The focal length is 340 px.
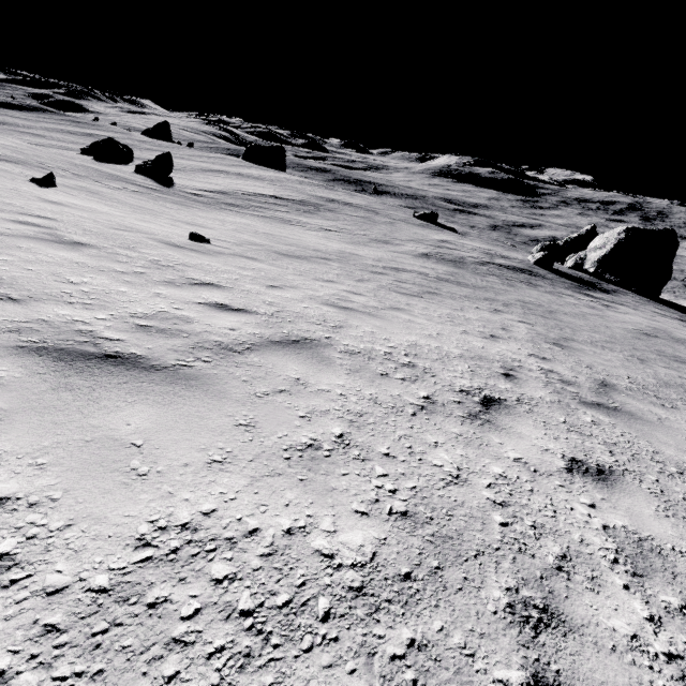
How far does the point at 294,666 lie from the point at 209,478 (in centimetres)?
85

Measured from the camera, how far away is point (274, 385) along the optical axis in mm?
2770

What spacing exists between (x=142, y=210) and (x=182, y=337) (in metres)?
12.3

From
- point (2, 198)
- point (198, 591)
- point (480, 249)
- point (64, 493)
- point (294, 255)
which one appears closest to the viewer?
point (198, 591)

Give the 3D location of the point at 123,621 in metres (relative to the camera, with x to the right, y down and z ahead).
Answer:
(-0.66, 0.84, 1.03)

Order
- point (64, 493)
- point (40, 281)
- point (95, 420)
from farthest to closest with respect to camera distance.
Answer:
point (40, 281) → point (95, 420) → point (64, 493)

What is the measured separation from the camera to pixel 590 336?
1116cm

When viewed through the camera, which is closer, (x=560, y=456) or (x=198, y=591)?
(x=198, y=591)

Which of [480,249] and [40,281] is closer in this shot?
[40,281]

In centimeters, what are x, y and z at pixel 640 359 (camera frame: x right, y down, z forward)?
(867, 48, 999)

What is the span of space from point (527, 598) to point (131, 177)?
28877mm

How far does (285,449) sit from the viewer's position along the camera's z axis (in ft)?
6.70

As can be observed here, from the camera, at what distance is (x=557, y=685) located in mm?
1251

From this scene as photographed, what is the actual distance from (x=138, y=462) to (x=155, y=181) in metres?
29.3

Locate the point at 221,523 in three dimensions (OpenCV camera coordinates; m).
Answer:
(-0.51, 0.76, 1.45)

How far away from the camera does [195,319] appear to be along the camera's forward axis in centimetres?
357

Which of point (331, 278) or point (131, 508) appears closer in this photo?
point (131, 508)

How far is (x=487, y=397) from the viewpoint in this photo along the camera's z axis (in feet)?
12.8

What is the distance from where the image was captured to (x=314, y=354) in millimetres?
3605

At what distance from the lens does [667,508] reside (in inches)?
109

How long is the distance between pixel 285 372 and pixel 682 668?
2758 millimetres

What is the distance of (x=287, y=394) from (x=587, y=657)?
2113mm

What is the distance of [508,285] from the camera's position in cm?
1744
